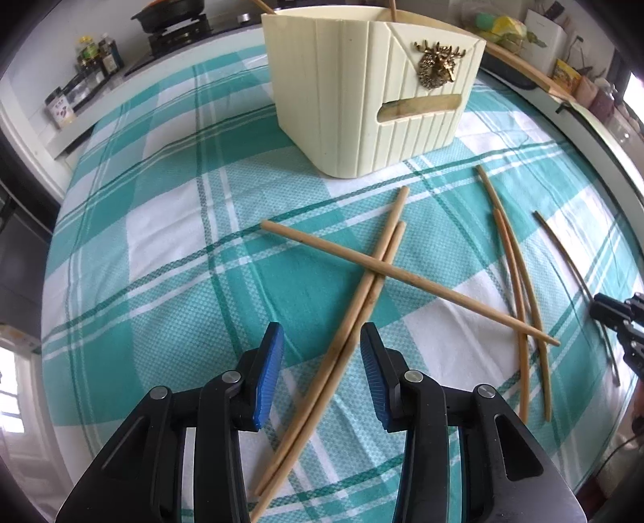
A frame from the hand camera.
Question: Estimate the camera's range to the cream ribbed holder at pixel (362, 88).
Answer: 117 mm

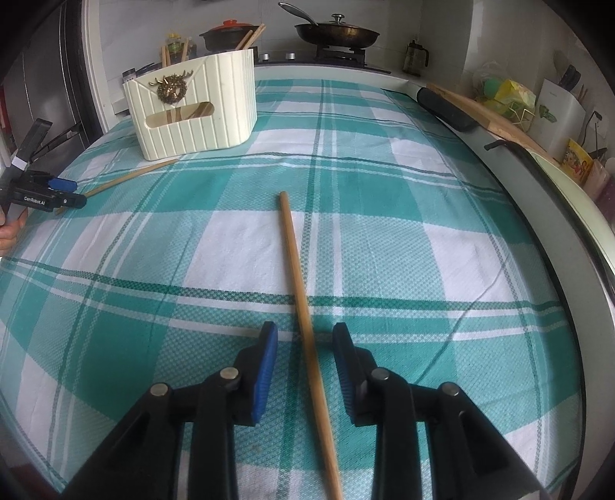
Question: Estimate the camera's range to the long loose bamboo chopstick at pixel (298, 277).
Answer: 148 mm

